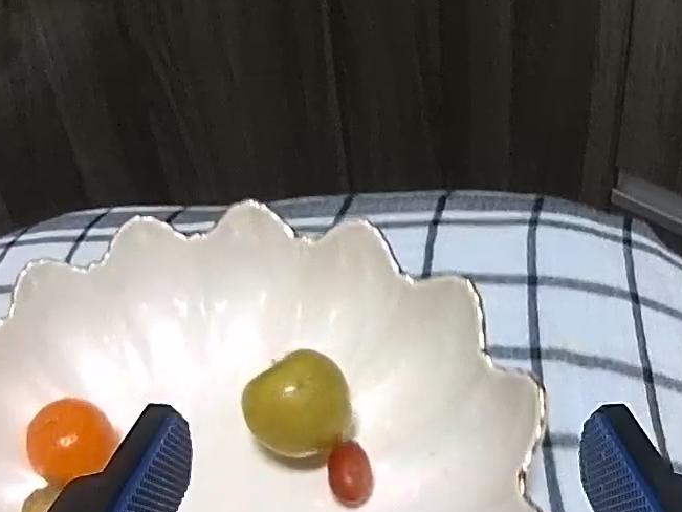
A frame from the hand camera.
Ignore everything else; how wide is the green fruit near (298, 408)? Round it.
5 centimetres
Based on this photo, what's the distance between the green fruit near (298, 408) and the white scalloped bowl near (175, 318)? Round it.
10 centimetres
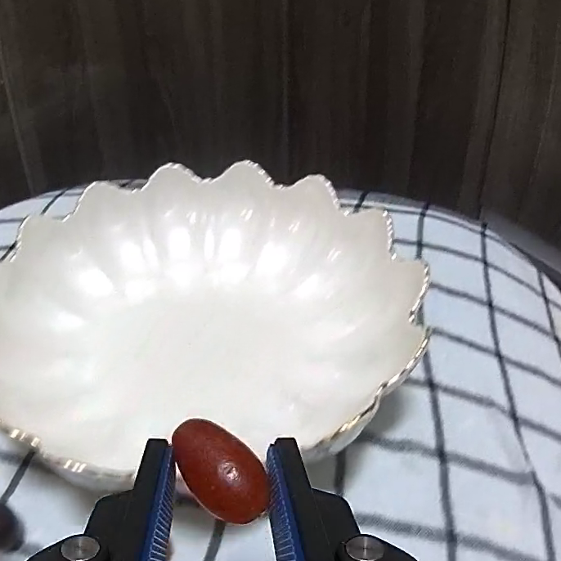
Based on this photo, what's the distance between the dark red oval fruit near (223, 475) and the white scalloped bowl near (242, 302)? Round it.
26 centimetres
